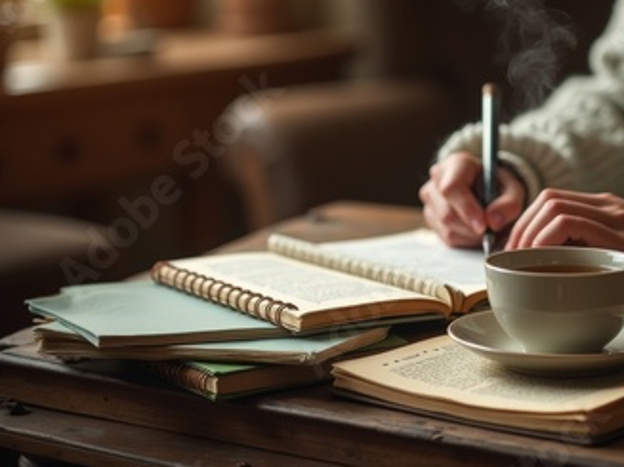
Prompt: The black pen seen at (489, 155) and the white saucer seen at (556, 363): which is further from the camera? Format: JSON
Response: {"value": "black pen"}

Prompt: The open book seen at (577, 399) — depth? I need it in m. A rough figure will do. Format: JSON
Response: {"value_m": 1.28}

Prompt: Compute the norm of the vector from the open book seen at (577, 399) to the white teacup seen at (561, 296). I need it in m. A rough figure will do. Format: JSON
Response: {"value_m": 0.08}

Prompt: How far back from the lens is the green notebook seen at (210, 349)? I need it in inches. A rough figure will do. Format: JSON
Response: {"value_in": 54}

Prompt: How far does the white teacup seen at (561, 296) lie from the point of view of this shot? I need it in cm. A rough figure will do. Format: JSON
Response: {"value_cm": 132}

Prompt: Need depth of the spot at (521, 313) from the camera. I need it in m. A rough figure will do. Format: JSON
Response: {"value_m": 1.34}

